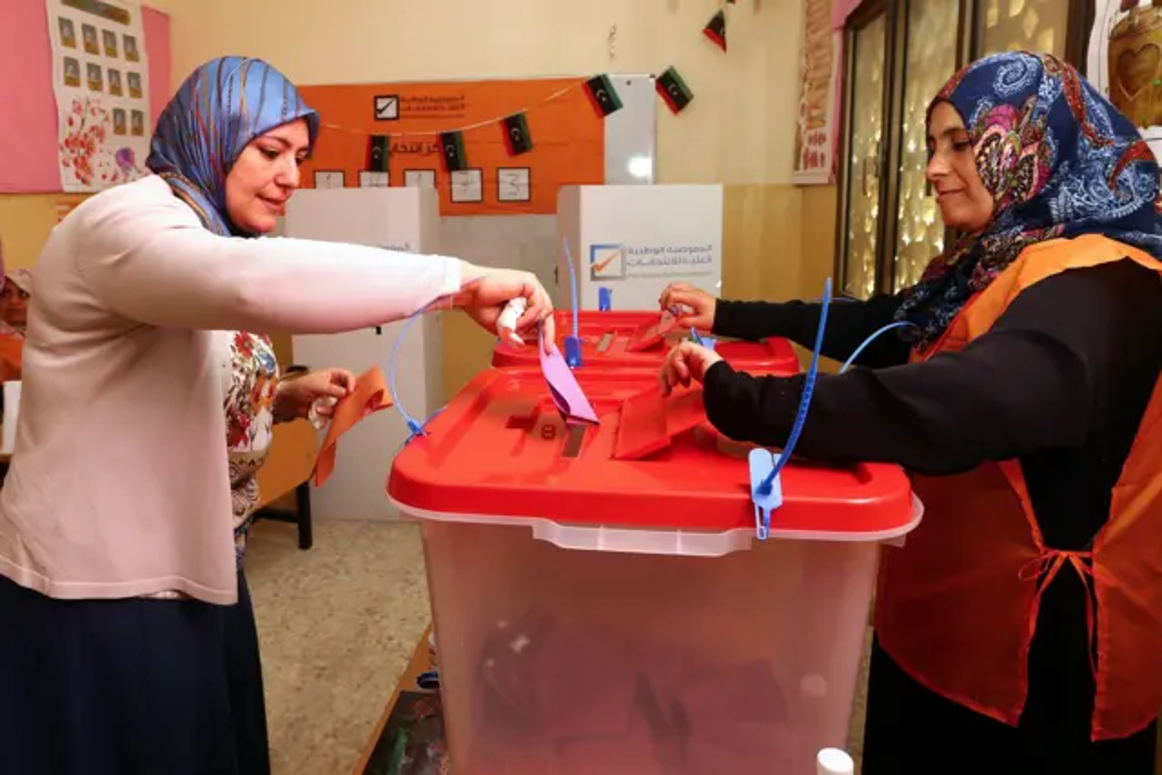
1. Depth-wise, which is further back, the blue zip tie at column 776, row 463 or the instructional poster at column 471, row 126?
The instructional poster
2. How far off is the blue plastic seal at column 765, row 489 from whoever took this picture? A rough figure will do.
1.1m
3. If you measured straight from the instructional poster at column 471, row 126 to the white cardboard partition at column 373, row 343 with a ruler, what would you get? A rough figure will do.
0.8m
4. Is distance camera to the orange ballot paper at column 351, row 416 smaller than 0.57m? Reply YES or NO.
NO
